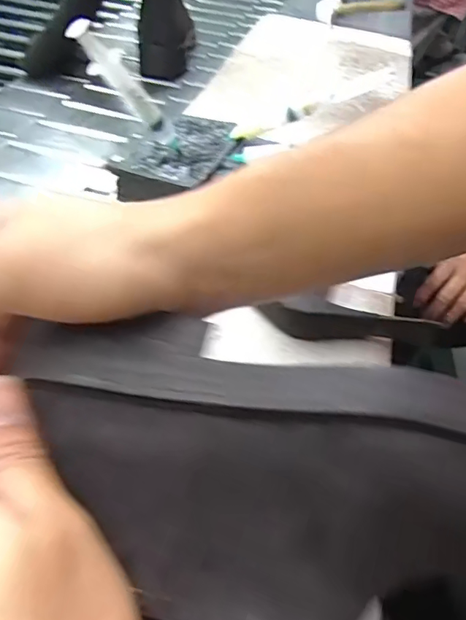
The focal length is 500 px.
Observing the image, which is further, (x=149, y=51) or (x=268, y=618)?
(x=149, y=51)

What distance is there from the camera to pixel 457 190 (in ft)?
0.718

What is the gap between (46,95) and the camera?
27.54 inches

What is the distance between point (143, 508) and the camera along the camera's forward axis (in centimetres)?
17.6

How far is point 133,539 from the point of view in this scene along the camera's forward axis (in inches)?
6.78

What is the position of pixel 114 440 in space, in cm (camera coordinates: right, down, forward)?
(-4.4, 4.8, 18.3)

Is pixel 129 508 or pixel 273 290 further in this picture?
pixel 273 290

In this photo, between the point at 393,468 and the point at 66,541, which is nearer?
the point at 66,541

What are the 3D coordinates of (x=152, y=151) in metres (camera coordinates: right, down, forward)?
(-0.070, -0.137, 0.429)

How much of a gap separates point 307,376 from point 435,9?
2450 millimetres

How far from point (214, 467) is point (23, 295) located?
0.308 ft

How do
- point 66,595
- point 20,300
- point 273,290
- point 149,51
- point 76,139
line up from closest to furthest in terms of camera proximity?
point 66,595, point 20,300, point 273,290, point 76,139, point 149,51

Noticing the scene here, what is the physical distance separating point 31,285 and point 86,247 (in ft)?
0.080

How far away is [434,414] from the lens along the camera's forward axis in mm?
182

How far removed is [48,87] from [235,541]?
0.749 m

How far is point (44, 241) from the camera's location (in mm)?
179

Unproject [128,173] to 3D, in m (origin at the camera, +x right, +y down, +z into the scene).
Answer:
(-0.085, -0.111, 0.405)

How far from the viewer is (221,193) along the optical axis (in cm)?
20.3

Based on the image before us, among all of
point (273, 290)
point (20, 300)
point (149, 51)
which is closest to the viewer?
point (20, 300)

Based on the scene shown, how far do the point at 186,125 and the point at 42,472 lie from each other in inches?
15.16

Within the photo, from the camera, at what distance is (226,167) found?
0.423 meters

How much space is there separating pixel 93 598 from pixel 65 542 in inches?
0.70

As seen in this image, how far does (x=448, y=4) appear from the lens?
2057 millimetres
